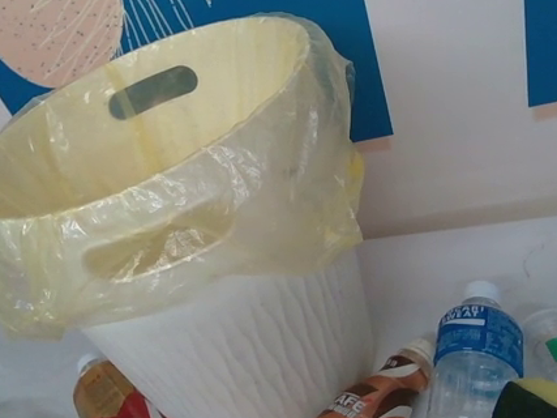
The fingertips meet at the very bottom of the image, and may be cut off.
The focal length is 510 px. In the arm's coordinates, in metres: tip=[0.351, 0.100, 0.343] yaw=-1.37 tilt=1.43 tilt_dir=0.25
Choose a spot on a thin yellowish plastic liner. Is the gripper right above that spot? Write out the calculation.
Thin yellowish plastic liner: at (213, 204)
Spot straight below the gripper: below the image
Offset right in the image ~ -0.035 m
Offset up in the image ~ 0.163 m
Image right, in the arm's axes = (cos(yaw), sin(yaw)) = (cos(-1.37), sin(-1.37)) = (0.199, -0.980)
Image up, in the arm's axes = (-sin(yaw), cos(yaw)) = (0.980, 0.199)
Move = offset right * image right + offset up * image up = -0.035 * (0.199, -0.980) + 0.163 * (0.980, 0.199) = (0.153, 0.067) m
New position = tip + move = (0.351, 0.100) + (0.153, 0.067) = (0.504, 0.167) m
Length of the move = sqrt(0.153**2 + 0.067**2) = 0.167 m
Lined up (within 0.02 m)? 0.167 >= 0.02, so no
